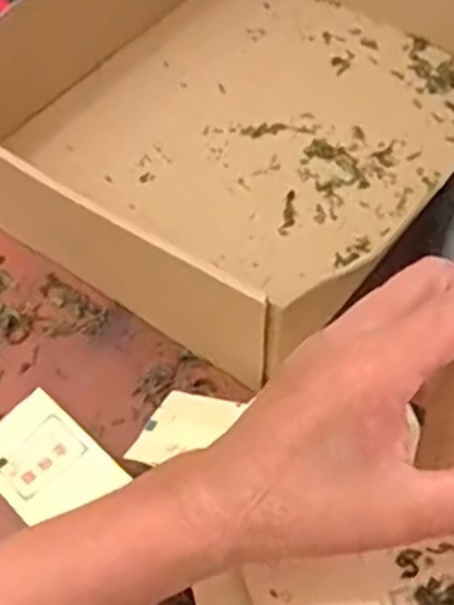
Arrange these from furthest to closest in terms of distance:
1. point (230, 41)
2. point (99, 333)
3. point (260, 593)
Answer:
1. point (230, 41)
2. point (99, 333)
3. point (260, 593)

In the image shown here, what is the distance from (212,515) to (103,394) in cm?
16.9

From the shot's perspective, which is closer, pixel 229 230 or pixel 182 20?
pixel 229 230

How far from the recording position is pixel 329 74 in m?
0.586

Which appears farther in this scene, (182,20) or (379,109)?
(182,20)

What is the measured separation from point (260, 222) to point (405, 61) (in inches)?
7.21

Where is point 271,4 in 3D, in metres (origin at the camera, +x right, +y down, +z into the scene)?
(0.034, -0.226, 0.636)

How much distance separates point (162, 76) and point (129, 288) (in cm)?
17.8

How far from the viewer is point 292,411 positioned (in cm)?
29.0

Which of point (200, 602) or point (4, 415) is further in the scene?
point (4, 415)

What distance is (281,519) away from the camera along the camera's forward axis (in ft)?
0.926

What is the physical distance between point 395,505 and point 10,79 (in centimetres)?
38.4

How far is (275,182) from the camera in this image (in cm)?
52.9

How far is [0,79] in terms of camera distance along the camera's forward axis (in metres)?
0.522

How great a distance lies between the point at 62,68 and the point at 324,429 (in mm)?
381

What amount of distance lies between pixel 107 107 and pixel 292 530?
37.8cm

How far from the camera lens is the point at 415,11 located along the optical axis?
606 millimetres

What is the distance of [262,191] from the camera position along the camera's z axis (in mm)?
524

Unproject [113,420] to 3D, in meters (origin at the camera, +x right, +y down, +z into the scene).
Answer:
(-0.061, 0.064, 0.436)

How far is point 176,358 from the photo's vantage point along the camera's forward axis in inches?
17.97

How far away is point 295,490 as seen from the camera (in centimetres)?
28.0

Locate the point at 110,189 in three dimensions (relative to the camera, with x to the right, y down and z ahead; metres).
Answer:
(-0.075, -0.072, 0.527)

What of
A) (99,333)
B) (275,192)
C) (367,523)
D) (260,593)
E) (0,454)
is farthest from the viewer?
(275,192)
